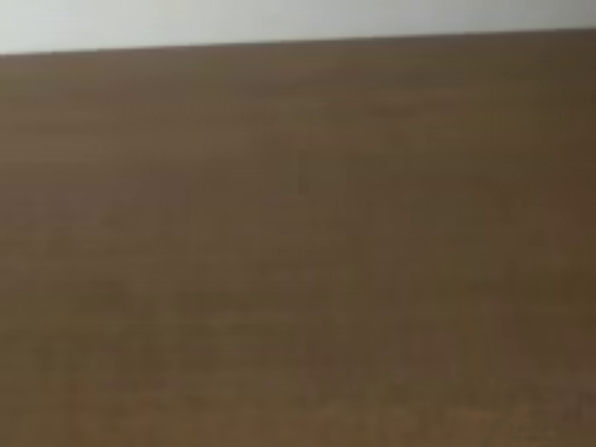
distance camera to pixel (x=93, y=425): 33.4 cm
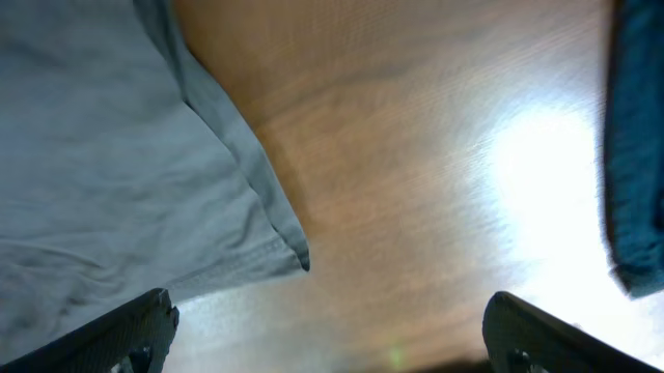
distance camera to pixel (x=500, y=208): 26.5 cm
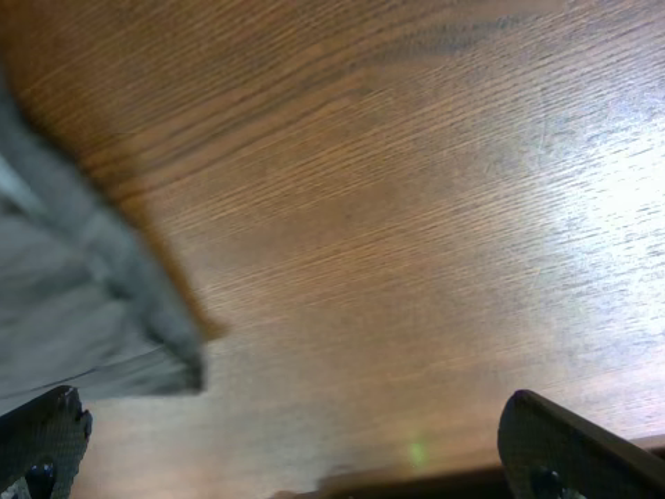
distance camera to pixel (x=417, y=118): 20.4 cm
